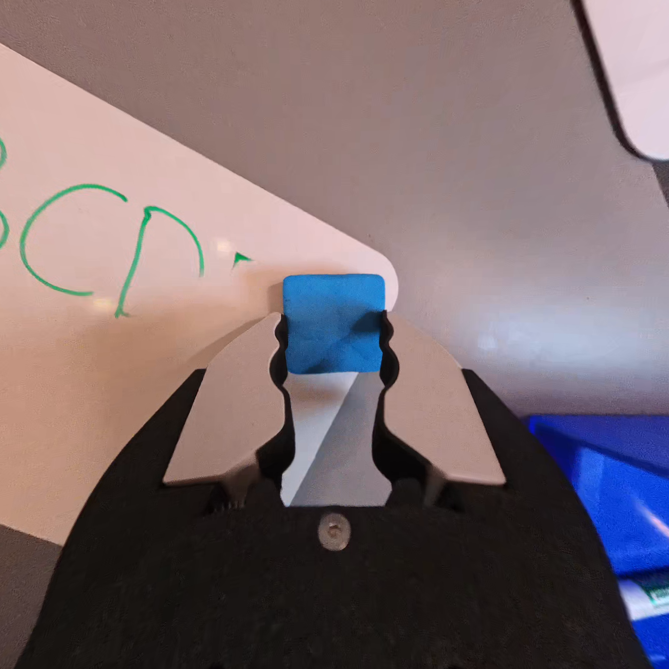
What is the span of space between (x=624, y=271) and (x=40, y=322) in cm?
33.4

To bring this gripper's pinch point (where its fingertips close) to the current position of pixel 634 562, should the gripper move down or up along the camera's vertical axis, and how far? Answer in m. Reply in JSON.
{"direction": "down", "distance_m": 0.166}

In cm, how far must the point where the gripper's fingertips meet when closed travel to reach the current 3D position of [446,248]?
7.9

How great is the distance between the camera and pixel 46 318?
0.147 metres

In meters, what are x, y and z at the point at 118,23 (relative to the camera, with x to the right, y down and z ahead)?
(-0.104, -0.150, 0.136)

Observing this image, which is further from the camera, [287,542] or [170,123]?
[170,123]

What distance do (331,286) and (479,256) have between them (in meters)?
0.093

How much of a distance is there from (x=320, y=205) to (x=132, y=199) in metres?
0.097

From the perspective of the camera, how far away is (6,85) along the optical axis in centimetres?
13.4

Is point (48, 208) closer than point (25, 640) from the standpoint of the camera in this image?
Yes

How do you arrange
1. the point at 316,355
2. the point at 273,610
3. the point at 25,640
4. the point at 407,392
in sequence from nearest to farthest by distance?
the point at 273,610 < the point at 407,392 < the point at 316,355 < the point at 25,640

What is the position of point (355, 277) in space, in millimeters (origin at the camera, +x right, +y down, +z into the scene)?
(10, -28, 137)

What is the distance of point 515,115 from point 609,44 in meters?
0.060

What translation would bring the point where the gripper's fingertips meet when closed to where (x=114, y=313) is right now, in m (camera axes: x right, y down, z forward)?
(-0.117, -0.003, 0.005)

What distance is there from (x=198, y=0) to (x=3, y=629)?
14.19 inches

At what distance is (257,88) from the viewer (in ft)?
0.473

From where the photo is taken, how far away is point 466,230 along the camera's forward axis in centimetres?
16.1

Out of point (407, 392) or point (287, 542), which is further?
point (407, 392)

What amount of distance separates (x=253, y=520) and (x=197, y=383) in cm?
4.9

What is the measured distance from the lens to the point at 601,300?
17.2 cm

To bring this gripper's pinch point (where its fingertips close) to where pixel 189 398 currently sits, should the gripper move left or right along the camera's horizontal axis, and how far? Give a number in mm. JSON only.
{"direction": "left", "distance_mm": 42}

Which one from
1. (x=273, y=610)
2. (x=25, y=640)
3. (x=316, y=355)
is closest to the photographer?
(x=273, y=610)

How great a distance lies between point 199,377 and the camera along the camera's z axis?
3.52 inches

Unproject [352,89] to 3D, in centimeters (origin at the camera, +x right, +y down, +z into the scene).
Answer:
(0.9, -12.9, 14.8)

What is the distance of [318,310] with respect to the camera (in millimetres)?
137

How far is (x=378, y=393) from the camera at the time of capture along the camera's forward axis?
6.57 inches

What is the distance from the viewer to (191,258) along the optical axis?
15.0 centimetres
